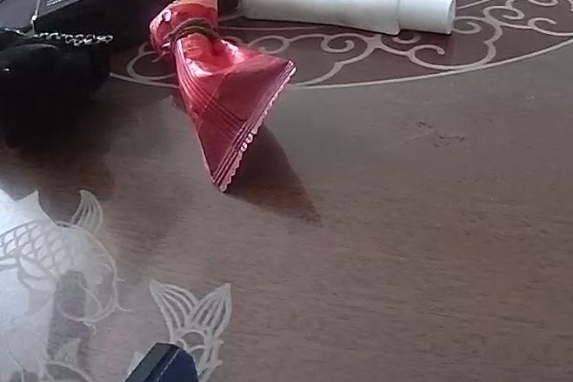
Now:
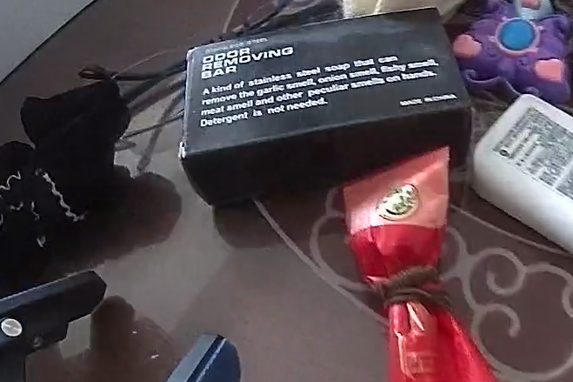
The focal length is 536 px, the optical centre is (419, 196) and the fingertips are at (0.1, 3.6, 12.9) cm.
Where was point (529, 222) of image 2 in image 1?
[290, 16]
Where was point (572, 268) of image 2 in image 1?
[328, 31]
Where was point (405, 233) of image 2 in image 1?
[183, 7]
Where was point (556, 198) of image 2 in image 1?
out of view
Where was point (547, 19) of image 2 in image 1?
out of view
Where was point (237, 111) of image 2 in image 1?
out of view
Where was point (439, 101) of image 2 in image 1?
out of view
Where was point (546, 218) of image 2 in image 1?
[298, 5]
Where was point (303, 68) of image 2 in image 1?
out of view
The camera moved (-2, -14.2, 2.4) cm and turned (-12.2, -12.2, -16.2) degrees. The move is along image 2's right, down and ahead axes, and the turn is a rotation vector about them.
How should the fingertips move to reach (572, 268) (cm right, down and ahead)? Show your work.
In image 1: (328, 31)
Lens distortion: small
With the camera's turn undone = (328, 31) rotated by (12.2, 12.2, 16.2) degrees = (510, -107)
Disparity in y = -107 - 268 = -375 px
Pixels from centre = -107 - 196 = -303 px
Depth = (focal length * move down - pixels from centre * move ahead) / disparity = (536 * (-14.2) - (-303) * 2.4) / (-375) = (-7611.2 - (-727.2)) / (-375) = -6884 / (-375) = 18.4 cm
Right of the camera ~ 5.4 cm
Down from the camera ~ 2.6 cm
Offset = (right, down, depth) - fingertips = (5.4, 2.6, 18.4) - (0.1, 3.6, 12.9) = (5.3, -1.0, 5.5) cm
Between the fingers? no
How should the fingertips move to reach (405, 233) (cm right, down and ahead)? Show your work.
In image 1: (183, 7)
Lens distortion: too large to triangulate
Estimated depth ~ 15.6 cm
Right of the camera = (x - centre x) * depth / focal length = (405 - 419) * 15.6 / 536 = -0.4 cm
Down from the camera = (y - centre y) * depth / focal length = (233 - 196) * 15.6 / 536 = 1.1 cm
Offset = (right, down, depth) - fingertips = (-0.4, 1.1, 15.6) - (0.1, 3.6, 12.9) = (-0.5, -2.5, 2.7) cm
Between the fingers? no
